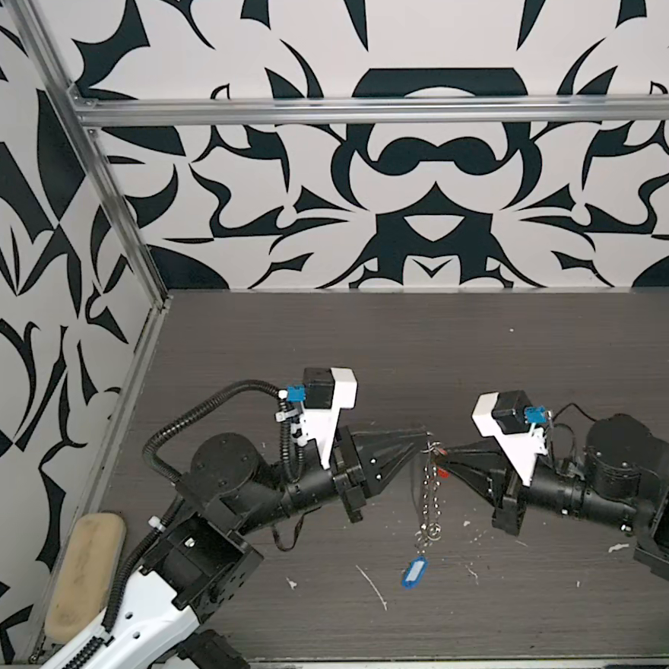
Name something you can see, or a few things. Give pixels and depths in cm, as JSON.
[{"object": "black corrugated cable hose", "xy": [179, 422], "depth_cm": 42.8}]
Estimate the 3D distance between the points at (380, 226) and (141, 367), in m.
0.560
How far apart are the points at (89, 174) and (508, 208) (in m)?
0.766
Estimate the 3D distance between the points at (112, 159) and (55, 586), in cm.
71.2
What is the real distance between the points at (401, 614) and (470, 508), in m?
0.193
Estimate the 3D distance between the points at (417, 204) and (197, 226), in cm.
44.0
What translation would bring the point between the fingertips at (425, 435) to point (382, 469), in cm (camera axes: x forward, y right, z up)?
-0.1, -4.5, -3.5
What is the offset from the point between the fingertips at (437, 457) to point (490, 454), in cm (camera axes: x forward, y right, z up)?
-4.6, 5.1, 1.2
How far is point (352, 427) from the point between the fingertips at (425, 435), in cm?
7.6
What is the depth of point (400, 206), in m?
1.121
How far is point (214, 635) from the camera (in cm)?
69.8
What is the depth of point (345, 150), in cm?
102.7
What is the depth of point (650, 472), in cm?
47.0
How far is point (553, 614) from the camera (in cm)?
82.0
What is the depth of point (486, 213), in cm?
115.6
